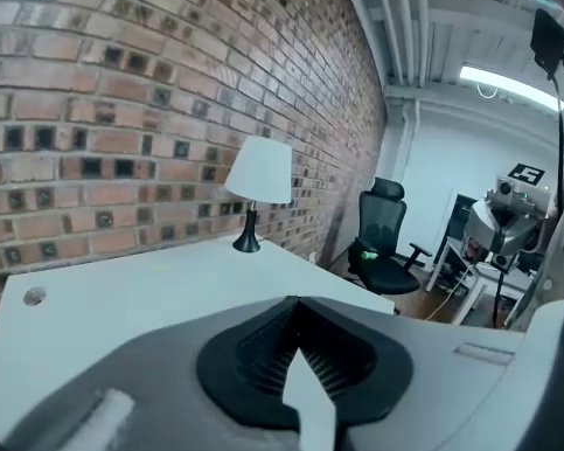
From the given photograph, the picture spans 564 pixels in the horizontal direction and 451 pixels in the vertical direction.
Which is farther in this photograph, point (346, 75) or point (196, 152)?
point (346, 75)

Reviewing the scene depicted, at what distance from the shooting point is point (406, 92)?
1582mm

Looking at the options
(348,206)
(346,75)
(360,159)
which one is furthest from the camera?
(348,206)

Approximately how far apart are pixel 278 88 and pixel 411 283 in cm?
150.6

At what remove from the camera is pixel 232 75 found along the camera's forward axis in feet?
1.362

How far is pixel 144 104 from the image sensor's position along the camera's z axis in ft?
0.955

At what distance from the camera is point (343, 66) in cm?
83.6

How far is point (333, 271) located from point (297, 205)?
4.500 ft

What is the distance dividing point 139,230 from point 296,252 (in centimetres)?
93.1

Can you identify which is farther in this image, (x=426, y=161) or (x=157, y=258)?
(x=426, y=161)

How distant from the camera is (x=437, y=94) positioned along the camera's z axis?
4.541 feet

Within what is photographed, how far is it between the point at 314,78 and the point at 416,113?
2116 millimetres

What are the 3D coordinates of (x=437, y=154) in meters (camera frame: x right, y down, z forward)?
(2.297, -1.022, 1.936)

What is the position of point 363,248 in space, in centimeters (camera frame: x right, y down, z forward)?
(56.2, 16.4, 114.2)

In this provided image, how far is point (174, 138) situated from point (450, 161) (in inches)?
125.61

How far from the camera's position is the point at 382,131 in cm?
230.9

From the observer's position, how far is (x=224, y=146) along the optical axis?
1.664ft

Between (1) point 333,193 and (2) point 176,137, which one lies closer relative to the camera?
(2) point 176,137

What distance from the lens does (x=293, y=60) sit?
54.6cm

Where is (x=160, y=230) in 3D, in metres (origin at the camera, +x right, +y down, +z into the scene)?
(-0.340, 0.019, 0.446)

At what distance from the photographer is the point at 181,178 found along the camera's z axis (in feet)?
1.451

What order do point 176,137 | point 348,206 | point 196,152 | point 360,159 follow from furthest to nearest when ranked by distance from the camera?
point 348,206
point 360,159
point 196,152
point 176,137

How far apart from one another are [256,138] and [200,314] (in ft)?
1.454
